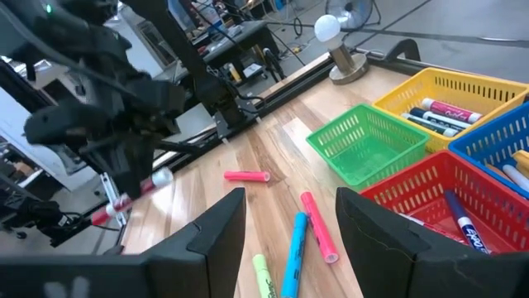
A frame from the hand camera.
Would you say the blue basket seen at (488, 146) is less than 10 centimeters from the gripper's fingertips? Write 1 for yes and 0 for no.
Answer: 0
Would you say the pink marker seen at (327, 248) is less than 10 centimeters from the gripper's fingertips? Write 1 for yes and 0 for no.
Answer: 0
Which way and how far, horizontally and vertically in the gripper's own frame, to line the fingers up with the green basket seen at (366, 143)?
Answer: 15.8 centimeters right; 9.1 centimeters down
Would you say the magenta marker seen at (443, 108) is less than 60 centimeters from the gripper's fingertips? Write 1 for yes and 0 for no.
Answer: 1
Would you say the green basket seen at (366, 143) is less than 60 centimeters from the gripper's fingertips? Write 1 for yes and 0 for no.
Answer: 1
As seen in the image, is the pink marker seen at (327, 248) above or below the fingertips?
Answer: below
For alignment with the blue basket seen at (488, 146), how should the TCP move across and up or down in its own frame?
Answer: 23.6 centimeters right; 4.3 centimeters down
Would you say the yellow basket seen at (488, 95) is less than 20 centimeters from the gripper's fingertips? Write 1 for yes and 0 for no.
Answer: 0
